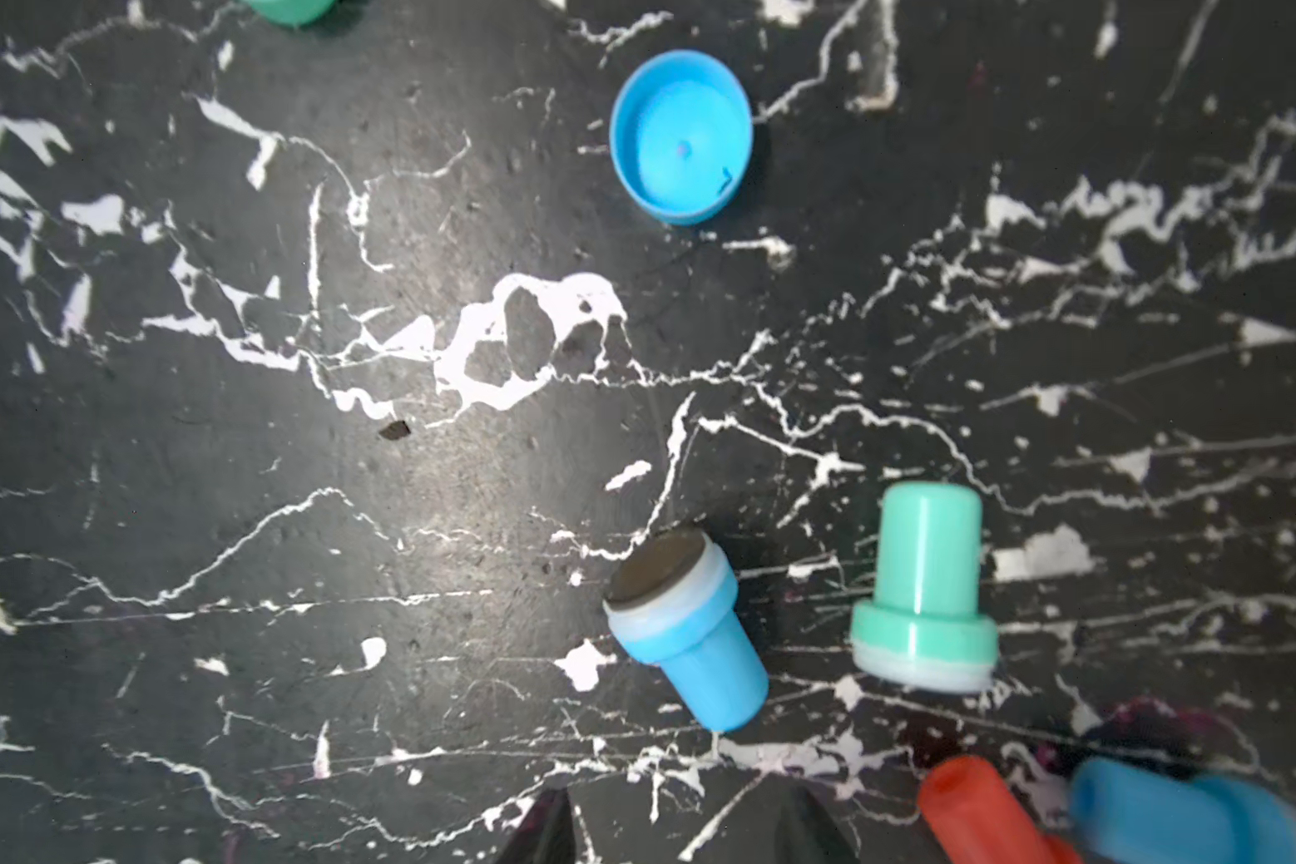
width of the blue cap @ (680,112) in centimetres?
2.7 cm
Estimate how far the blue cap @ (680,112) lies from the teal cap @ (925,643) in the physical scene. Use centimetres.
10.4 cm
